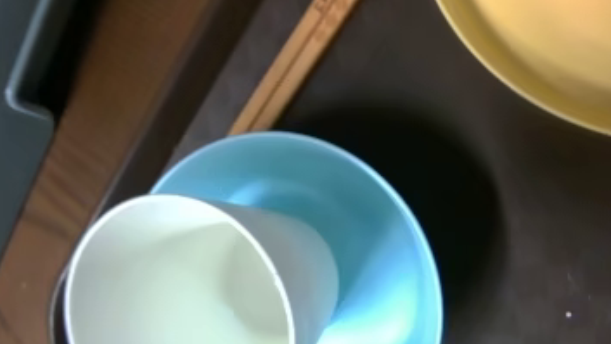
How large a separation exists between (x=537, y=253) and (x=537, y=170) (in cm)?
3.1

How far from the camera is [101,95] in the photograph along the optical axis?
271mm

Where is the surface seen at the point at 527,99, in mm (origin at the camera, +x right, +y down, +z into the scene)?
(81, -26, 213)

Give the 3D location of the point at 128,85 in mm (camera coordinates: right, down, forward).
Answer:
(-83, -40, 266)

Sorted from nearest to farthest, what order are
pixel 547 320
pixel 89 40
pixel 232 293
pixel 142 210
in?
pixel 142 210
pixel 547 320
pixel 232 293
pixel 89 40

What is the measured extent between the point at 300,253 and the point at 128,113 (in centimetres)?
13.0

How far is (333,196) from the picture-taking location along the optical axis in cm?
22.2

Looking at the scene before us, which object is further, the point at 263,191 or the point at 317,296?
the point at 263,191

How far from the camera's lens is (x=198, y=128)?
249 mm

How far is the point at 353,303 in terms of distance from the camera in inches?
8.93

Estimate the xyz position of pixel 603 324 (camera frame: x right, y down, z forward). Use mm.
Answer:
(108, 55, 203)

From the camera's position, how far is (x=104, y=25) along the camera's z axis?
0.888 feet

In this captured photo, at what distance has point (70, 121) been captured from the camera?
276mm

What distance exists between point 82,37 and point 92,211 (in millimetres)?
85

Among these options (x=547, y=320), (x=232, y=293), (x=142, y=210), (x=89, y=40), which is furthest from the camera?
(x=89, y=40)

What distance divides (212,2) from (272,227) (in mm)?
116

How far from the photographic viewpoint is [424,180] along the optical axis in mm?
223

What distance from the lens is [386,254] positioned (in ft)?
0.724

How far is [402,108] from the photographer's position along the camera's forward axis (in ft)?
0.742

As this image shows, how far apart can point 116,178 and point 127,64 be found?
5.4 cm

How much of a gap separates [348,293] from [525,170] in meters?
0.082

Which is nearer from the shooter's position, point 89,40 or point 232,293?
point 232,293

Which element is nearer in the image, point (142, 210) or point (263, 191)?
point (142, 210)
